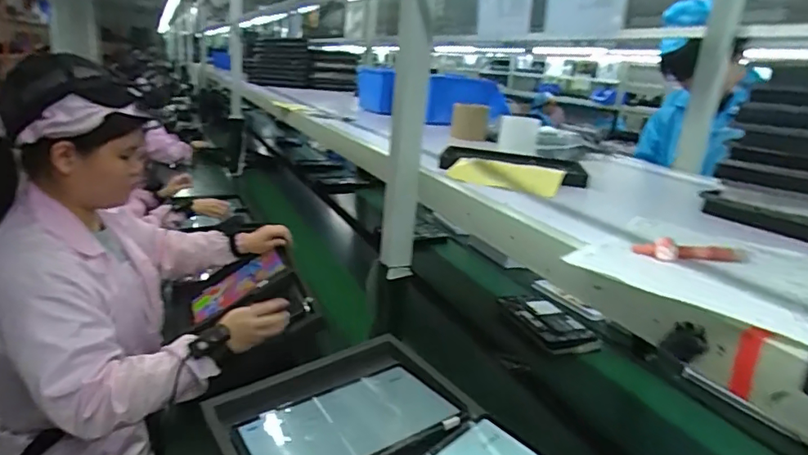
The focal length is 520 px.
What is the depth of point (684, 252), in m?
0.521
